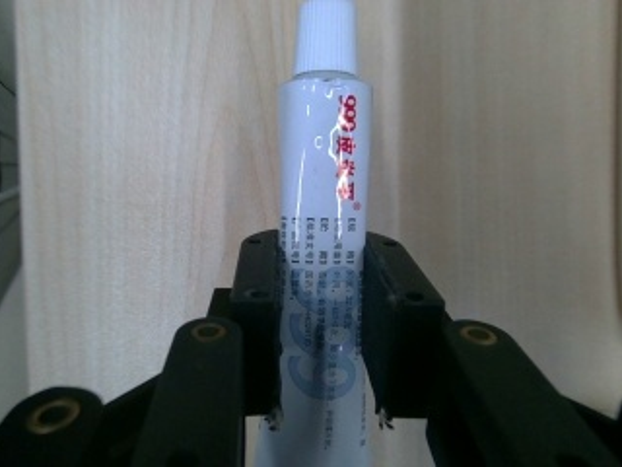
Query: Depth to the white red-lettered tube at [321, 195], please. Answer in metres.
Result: approximately 0.082 metres
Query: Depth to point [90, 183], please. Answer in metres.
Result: approximately 0.131 metres
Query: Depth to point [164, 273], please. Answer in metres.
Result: approximately 0.133 metres
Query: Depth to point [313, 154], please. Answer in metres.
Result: approximately 0.082 metres
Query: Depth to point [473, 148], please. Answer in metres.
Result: approximately 0.139 metres
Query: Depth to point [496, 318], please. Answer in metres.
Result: approximately 0.140 metres
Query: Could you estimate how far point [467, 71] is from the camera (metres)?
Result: approximately 0.139 metres
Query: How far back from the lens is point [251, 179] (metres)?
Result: approximately 0.135 metres
